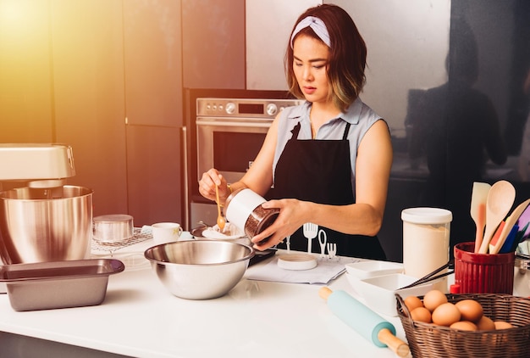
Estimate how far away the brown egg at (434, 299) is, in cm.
115.1
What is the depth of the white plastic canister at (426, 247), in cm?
150.6
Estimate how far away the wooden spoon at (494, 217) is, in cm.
135.3
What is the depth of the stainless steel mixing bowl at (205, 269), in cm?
148.2
